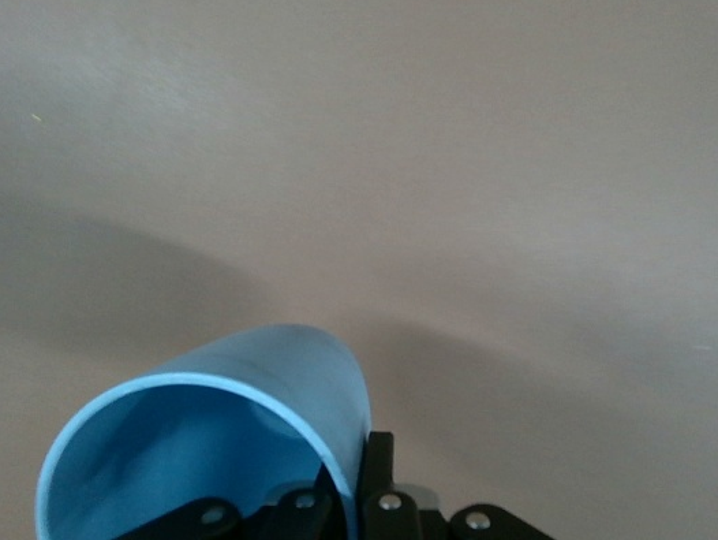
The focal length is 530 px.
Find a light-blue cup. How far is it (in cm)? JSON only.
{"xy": [236, 421], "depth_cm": 20.3}
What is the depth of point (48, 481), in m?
0.127
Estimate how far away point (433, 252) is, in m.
0.324
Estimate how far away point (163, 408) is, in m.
0.170
